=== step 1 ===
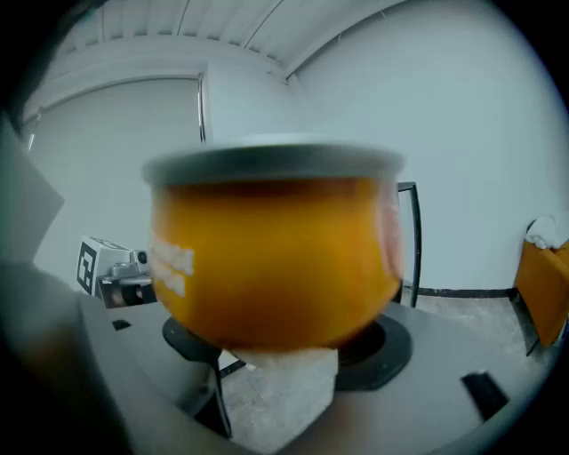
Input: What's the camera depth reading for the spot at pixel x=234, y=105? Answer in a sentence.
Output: The camera sees the spot at pixel x=234, y=105 at a depth of 0.855 m.
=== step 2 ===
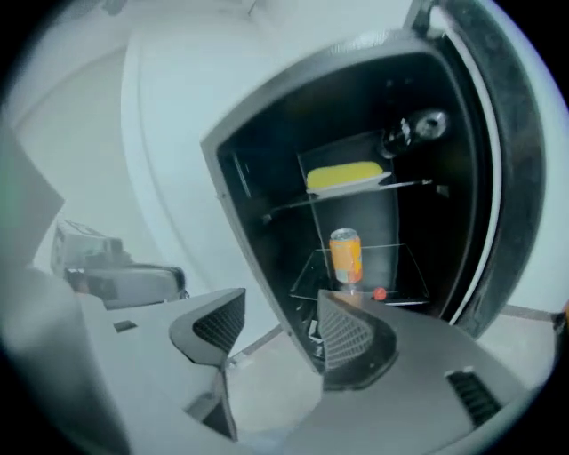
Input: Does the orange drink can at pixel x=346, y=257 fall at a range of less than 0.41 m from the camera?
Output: Yep.
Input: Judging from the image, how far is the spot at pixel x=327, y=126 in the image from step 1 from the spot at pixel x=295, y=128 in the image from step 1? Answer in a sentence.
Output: A straight line from the spot at pixel x=327, y=126 in the image from step 1 to the spot at pixel x=295, y=128 in the image from step 1 would be 0.336 m long.
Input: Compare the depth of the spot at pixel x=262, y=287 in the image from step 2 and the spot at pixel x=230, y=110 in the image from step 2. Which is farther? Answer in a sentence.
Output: Of the spot at pixel x=262, y=287 in the image from step 2 and the spot at pixel x=230, y=110 in the image from step 2, the more distant from the viewpoint is the spot at pixel x=262, y=287 in the image from step 2.
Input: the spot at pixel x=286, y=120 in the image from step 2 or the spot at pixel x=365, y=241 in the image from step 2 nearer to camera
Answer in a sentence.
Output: Comparing the spot at pixel x=286, y=120 in the image from step 2 with the spot at pixel x=365, y=241 in the image from step 2, the nearer to the camera is the spot at pixel x=286, y=120 in the image from step 2.
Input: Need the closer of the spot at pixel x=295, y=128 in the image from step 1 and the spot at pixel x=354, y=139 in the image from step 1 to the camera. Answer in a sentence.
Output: Comparing how far the spot at pixel x=295, y=128 in the image from step 1 and the spot at pixel x=354, y=139 in the image from step 1 are from the camera, the nearer is the spot at pixel x=354, y=139 in the image from step 1.
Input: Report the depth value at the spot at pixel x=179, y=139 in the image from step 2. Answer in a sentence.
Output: From the lens, the spot at pixel x=179, y=139 in the image from step 2 is about 0.447 m away.
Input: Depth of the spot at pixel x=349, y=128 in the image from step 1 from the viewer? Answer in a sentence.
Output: The photo places the spot at pixel x=349, y=128 in the image from step 1 at a depth of 1.007 m.
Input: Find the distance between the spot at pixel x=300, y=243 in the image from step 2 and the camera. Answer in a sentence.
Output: From the lens, the spot at pixel x=300, y=243 in the image from step 2 is about 0.395 m away.
